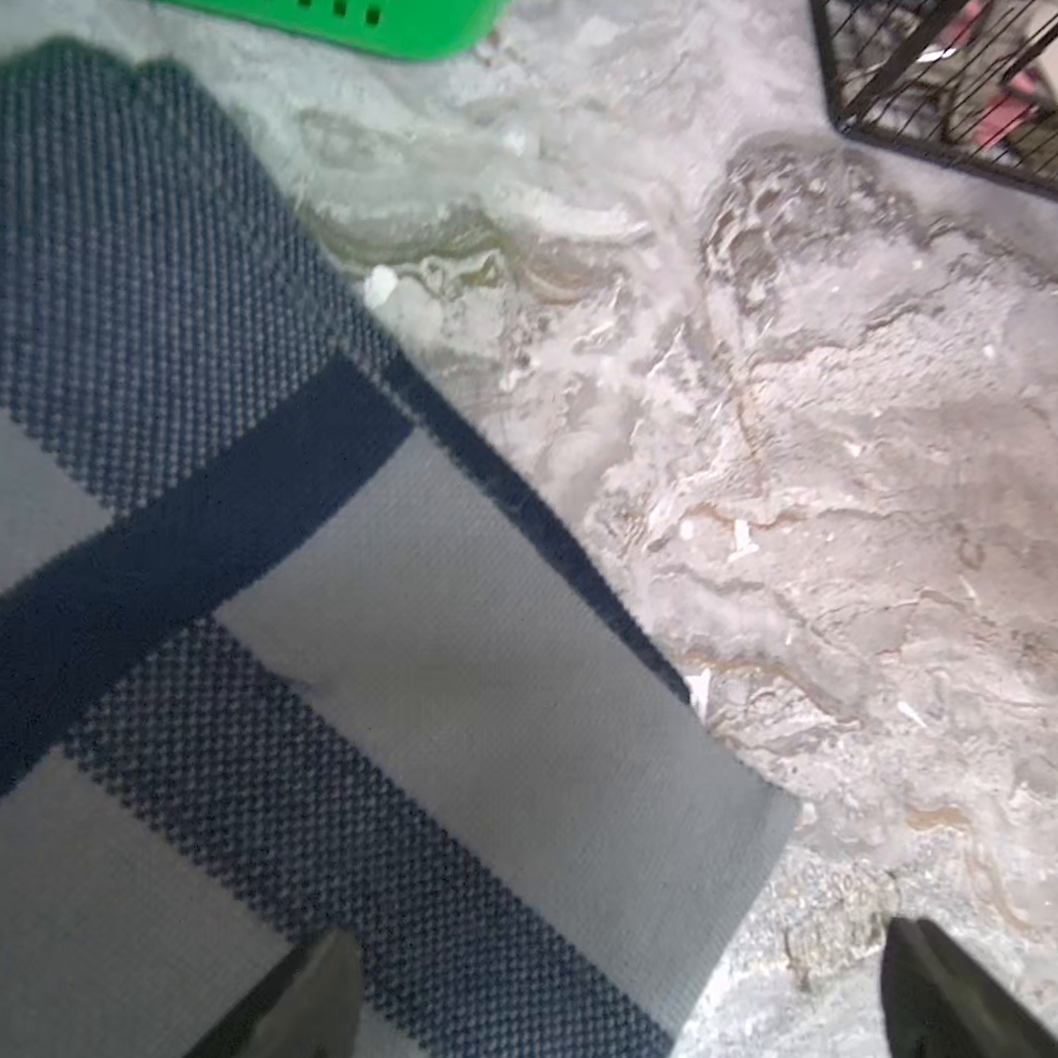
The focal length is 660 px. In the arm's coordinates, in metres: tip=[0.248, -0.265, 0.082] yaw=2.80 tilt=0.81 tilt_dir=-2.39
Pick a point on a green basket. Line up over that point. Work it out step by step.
Green basket: pixel (405, 14)
Where the gripper would land: (498, 868)
Error right in the picture ≈ -0.037 m
Error up in the picture ≈ 0.181 m
Picture right, in the arm's axes = (cos(yaw), sin(yaw)) = (cos(2.80), sin(2.80)) = (-0.942, 0.335)
Picture up, in the arm's axes = (-sin(yaw), cos(yaw)) = (-0.335, -0.942)
Move = error right × picture right + error up × picture up = -0.037 × (-0.942, 0.335) + 0.181 × (-0.335, -0.942) = (-0.026, -0.183) m
Target = tip + move = (0.248, -0.265) + (-0.026, -0.183) = (0.222, -0.448) m
Length of the move = √((-0.026)² + (-0.183)²) = 0.185 m
Lined up before the move (within 0.02 m)? 0.185 ≥ 0.02, so no
